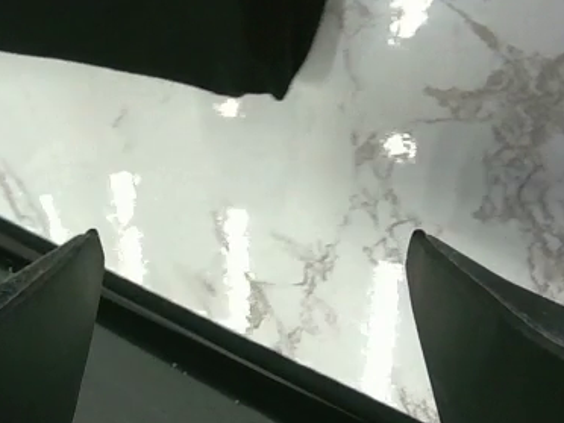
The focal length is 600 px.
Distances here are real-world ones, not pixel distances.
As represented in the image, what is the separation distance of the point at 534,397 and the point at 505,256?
0.08 metres

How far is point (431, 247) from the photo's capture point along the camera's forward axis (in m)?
0.13

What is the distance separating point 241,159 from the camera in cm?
19.1

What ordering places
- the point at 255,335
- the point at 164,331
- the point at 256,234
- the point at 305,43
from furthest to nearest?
the point at 164,331
the point at 255,335
the point at 256,234
the point at 305,43

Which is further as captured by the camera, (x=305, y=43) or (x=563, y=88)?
(x=305, y=43)

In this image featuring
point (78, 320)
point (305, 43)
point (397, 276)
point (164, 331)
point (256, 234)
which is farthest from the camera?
point (164, 331)

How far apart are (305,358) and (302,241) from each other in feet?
0.17

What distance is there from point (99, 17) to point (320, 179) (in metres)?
0.09

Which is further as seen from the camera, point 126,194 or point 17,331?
point 126,194

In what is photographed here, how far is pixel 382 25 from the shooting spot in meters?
0.14

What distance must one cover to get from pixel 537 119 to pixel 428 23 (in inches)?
1.30

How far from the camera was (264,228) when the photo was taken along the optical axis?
0.20 metres

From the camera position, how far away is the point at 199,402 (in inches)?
10.72

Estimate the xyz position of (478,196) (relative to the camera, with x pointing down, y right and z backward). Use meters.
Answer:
(-0.004, 0.050, -0.152)

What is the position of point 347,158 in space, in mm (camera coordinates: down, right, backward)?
(-15, 19, -168)

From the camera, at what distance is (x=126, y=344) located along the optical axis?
286 millimetres

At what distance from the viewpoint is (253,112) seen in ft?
0.59

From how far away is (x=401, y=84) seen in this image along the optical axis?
0.15m

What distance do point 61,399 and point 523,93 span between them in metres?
0.12

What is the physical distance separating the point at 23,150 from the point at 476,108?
20.5cm

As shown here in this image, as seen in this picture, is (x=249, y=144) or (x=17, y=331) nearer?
(x=17, y=331)

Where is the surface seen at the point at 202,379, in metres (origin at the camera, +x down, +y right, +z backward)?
(0.073, -0.035, -0.263)

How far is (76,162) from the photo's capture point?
0.24 metres
